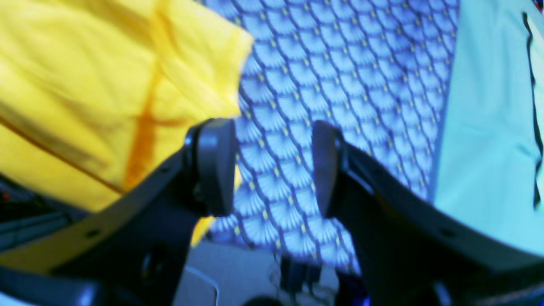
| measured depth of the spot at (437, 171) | 275 millimeters. |
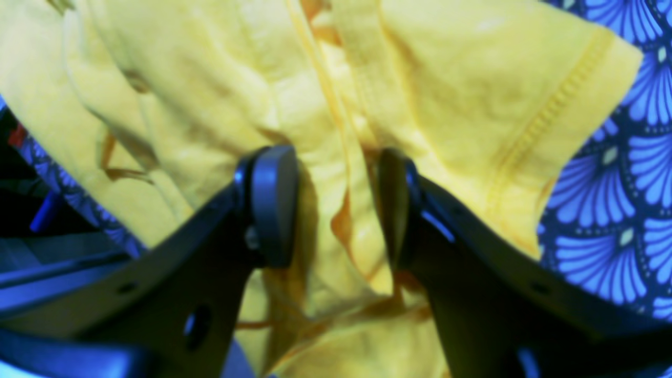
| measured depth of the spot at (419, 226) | 84 millimeters. |
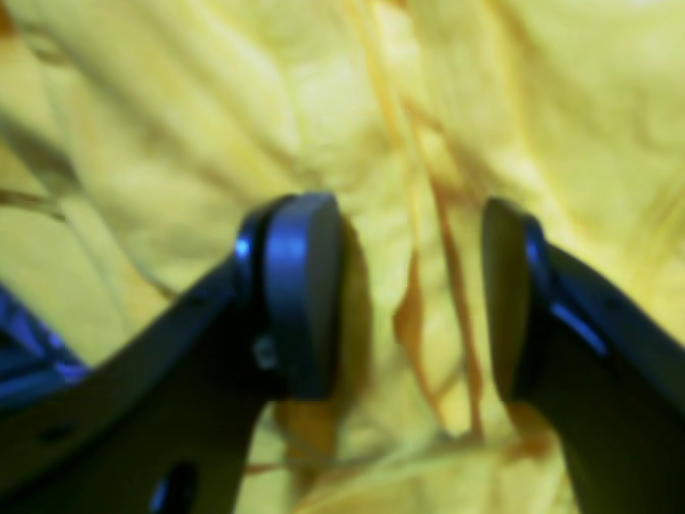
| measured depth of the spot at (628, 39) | 85 millimeters. |
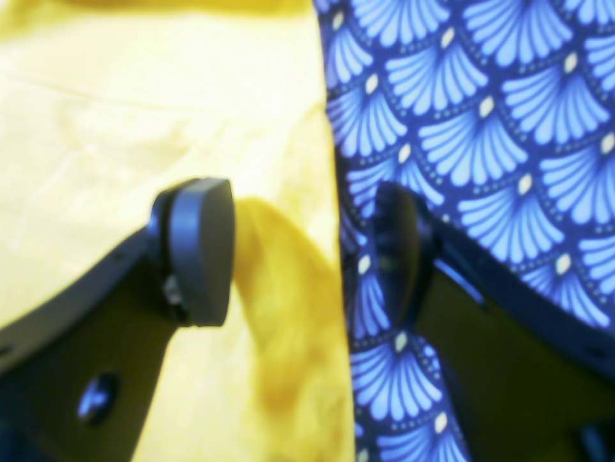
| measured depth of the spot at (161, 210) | 80 millimeters. |
